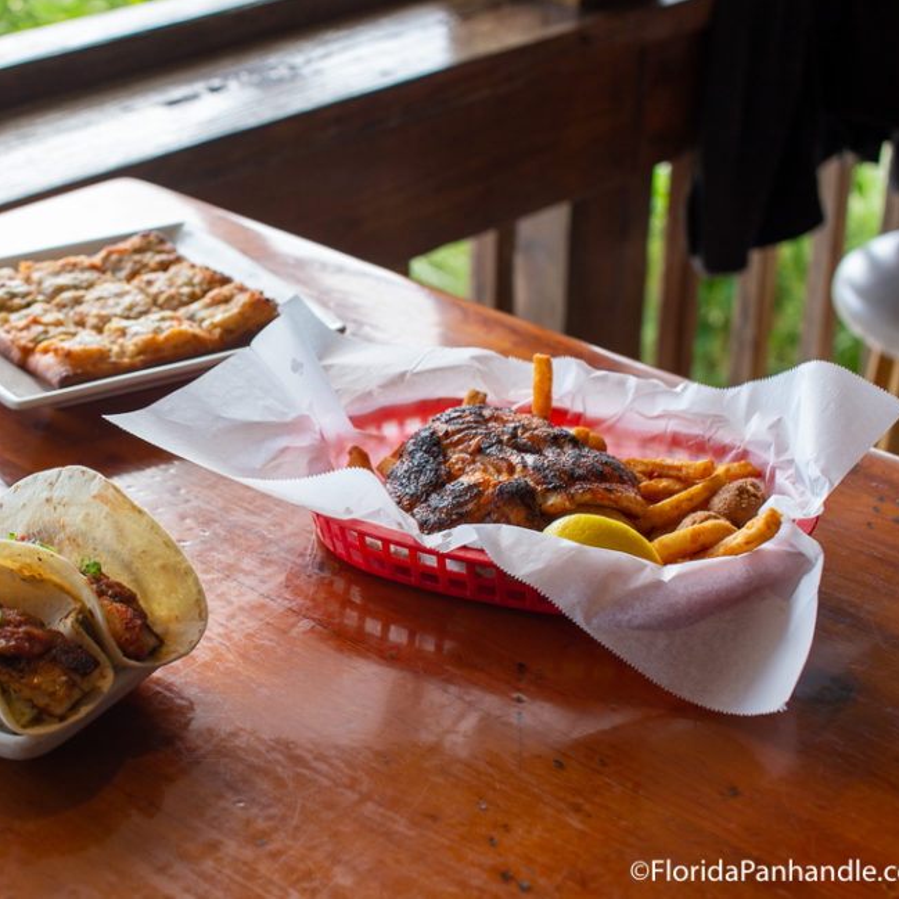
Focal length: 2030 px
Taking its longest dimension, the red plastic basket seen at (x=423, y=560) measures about 25.0 cm.
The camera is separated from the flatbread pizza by 129.9 cm.
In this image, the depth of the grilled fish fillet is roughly 102.3 cm.
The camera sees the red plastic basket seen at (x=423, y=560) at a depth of 101.4 cm.
